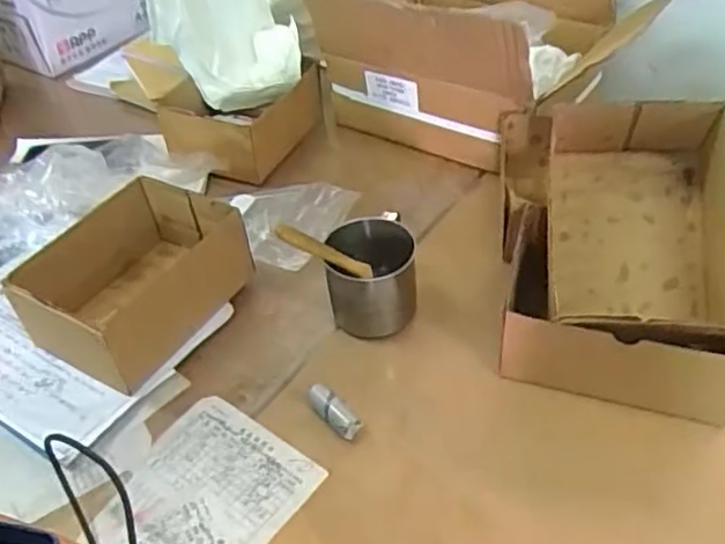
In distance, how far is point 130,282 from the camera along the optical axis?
790 millimetres

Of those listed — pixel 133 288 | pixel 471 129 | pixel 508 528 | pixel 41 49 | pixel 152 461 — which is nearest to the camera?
pixel 508 528

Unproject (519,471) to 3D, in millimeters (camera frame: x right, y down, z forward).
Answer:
(131, 166, 582)

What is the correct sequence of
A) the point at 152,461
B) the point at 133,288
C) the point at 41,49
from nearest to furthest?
the point at 152,461
the point at 133,288
the point at 41,49

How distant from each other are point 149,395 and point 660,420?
46.4 centimetres

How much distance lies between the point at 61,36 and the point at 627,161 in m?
0.969

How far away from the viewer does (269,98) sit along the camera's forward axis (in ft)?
3.124

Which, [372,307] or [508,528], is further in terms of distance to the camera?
[372,307]

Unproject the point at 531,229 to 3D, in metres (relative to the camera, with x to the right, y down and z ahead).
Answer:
(0.165, -0.041, 0.687)

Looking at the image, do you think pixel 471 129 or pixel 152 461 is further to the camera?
pixel 471 129

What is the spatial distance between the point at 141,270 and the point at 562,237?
461 millimetres

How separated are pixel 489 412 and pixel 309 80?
551 millimetres

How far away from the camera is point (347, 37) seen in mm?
903

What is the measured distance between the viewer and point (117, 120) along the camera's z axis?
1.180 metres

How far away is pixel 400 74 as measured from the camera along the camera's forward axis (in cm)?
89.0

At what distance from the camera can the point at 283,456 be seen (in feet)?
2.007

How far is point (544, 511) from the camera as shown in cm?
55.9

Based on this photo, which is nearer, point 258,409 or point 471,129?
point 258,409

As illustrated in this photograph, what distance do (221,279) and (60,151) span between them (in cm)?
23.4

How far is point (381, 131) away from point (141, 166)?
0.325m

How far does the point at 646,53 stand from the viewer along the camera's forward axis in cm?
93.4

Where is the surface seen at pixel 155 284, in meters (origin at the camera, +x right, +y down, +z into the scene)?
(-0.232, 0.014, 0.789)

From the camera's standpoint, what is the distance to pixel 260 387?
67.0 cm
